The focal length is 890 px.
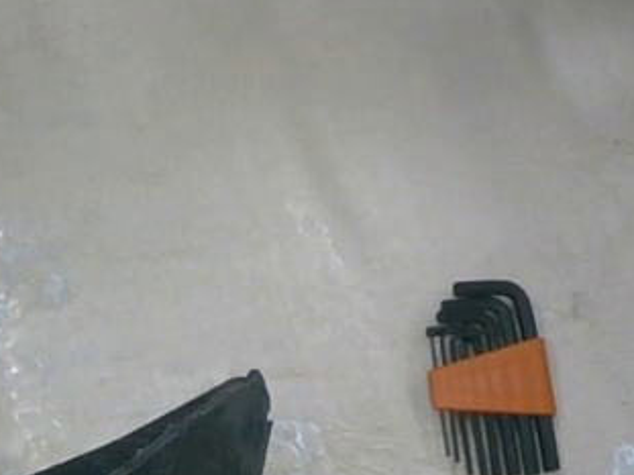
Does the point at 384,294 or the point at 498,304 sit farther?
the point at 384,294

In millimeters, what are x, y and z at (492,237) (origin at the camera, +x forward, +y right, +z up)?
(384, 77, 0)

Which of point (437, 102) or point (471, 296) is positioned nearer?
point (471, 296)

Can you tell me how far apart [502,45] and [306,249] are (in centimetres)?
13.9

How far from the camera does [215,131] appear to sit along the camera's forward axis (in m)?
0.423

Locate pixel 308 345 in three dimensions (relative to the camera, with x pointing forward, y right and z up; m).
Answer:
(0.377, -0.002, -0.044)

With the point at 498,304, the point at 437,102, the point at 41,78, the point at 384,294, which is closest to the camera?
the point at 498,304

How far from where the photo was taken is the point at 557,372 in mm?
357

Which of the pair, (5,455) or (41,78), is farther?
(41,78)

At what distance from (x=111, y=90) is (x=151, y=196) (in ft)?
0.199

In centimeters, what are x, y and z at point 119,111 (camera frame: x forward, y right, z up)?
(43.5, -8.8, 5.9)

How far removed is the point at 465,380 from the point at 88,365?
0.152 meters

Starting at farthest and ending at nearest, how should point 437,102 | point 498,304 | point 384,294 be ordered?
point 437,102 → point 384,294 → point 498,304

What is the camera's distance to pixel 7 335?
398 millimetres

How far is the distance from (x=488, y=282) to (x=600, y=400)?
0.218ft

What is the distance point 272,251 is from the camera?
1.298ft

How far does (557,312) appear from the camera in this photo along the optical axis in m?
0.366

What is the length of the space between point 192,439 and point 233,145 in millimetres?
309

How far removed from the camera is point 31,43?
17.93 inches

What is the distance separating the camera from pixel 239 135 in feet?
1.381

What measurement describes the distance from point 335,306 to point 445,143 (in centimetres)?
9.1

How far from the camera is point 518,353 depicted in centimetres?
34.8

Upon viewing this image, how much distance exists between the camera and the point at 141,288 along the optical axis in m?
0.398
